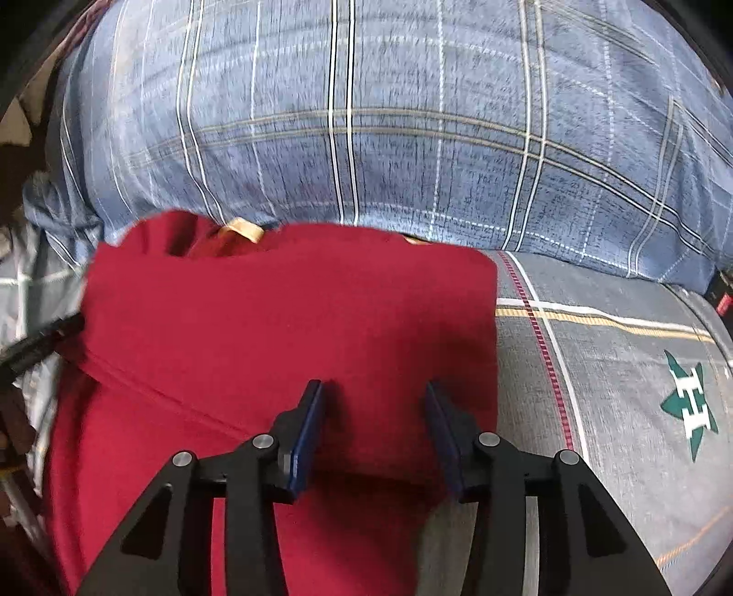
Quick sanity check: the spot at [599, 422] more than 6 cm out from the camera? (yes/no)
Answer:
yes
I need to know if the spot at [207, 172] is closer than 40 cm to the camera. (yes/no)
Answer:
yes
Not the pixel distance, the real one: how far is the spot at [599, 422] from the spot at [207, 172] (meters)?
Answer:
0.363 m
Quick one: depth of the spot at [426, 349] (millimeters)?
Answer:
141 mm
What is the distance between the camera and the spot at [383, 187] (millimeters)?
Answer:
214 mm
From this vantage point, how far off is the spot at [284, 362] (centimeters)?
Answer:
14.4 cm
